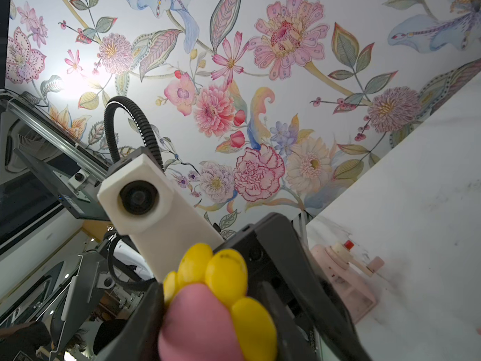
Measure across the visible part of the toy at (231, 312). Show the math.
Actual size ≈ 3.3 cm
Edge pixels: (166, 312), (268, 312)
Size in pixels = 268 − 166 = 102 px
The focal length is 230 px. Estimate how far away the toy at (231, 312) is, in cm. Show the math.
Depth = focal length × actual size / size in pixels = 230 × 3.3 / 102 = 7.4 cm
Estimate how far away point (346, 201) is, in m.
0.477
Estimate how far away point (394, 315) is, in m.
0.273
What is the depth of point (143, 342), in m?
0.065
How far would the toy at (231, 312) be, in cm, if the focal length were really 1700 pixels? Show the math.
Depth = focal length × actual size / size in pixels = 1700 × 3.3 / 102 = 55.0 cm
